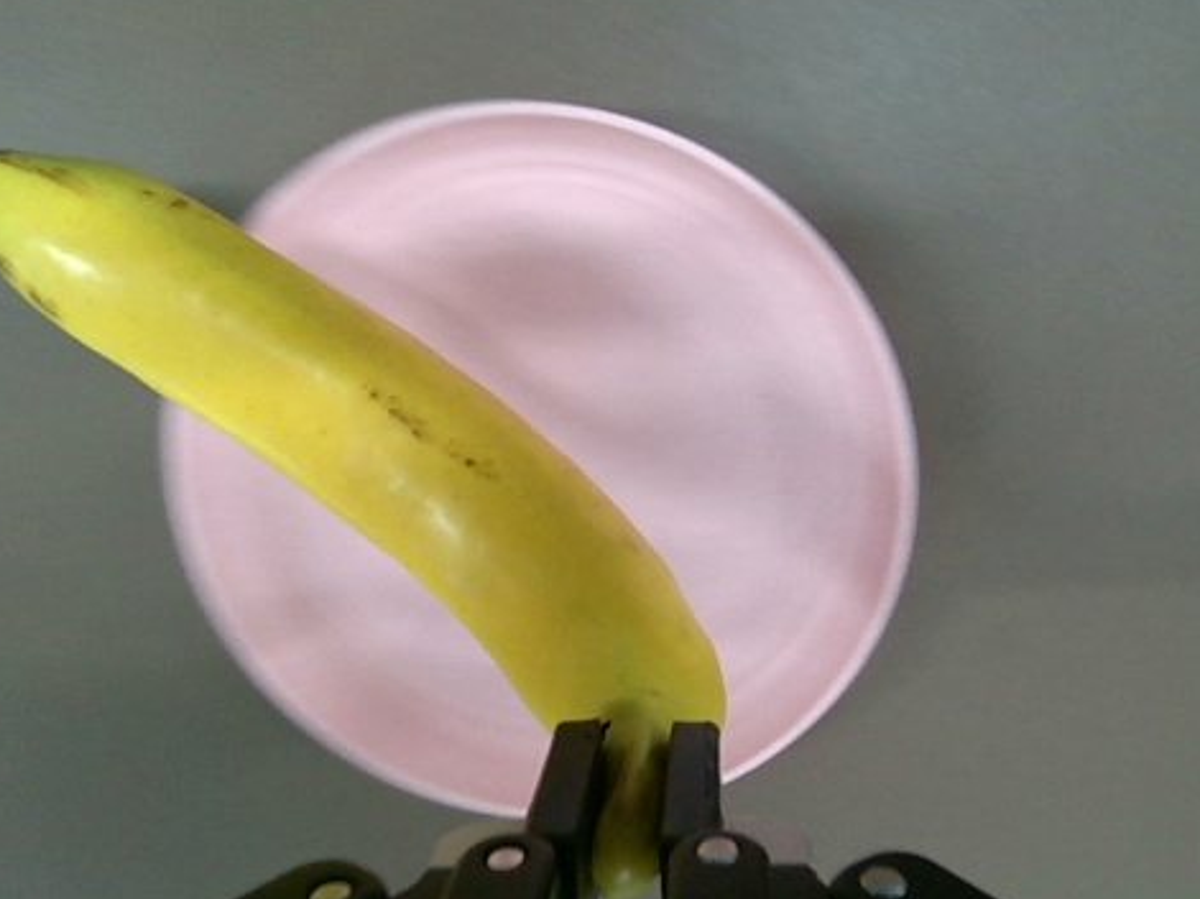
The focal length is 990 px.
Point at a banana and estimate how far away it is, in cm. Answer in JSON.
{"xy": [366, 443], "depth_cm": 16.8}
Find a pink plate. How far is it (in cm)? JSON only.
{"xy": [721, 417], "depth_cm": 27.1}
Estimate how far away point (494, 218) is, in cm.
25.9
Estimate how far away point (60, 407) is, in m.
0.288
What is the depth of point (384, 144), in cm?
24.7
